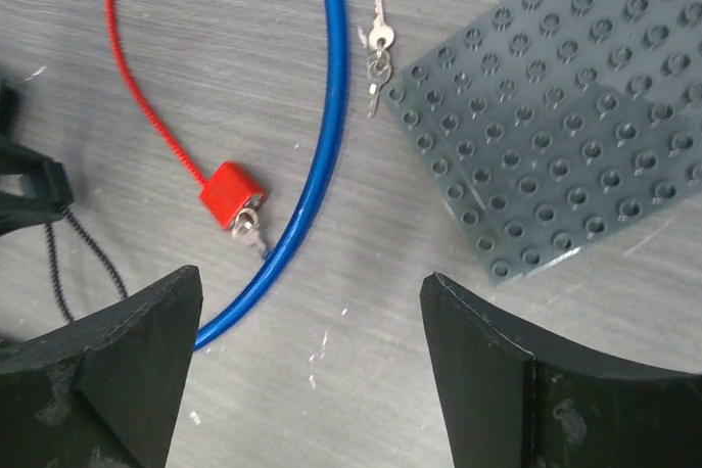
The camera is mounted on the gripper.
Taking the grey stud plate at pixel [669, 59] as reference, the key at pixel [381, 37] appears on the left side in the photo.
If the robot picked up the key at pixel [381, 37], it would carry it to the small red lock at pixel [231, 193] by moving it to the left in the frame.
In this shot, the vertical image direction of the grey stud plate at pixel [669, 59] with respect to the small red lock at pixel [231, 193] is up.
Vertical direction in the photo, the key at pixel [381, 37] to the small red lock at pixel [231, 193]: down.
